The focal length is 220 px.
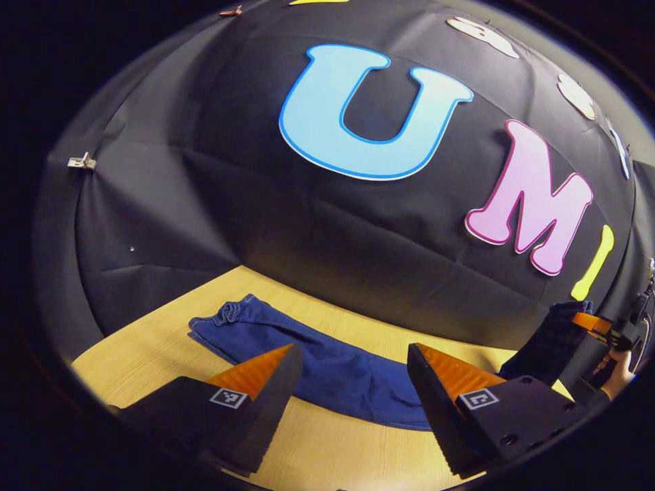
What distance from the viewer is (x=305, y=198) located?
0.42 m

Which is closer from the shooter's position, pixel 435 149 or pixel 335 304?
pixel 435 149

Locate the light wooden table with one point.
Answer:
(146, 340)

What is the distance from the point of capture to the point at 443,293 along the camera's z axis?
45.7cm

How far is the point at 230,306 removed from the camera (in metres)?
0.40

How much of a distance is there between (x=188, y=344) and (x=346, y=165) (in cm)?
44.9

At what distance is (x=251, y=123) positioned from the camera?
353mm

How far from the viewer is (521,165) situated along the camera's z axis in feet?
0.95

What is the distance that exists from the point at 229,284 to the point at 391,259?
0.40 meters

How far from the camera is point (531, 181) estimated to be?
296 mm

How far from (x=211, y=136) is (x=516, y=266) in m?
0.78

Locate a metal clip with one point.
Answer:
(82,162)

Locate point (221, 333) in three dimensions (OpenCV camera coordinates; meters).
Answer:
(-0.199, 0.178, 0.336)

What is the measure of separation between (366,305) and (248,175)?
44.8 centimetres

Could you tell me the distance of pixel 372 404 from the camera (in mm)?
268

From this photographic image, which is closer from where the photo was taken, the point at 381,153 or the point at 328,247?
the point at 381,153

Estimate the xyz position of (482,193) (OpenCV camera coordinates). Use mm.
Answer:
(298, -120, 336)

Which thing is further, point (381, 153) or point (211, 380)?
point (381, 153)

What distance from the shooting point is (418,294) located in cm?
47.5
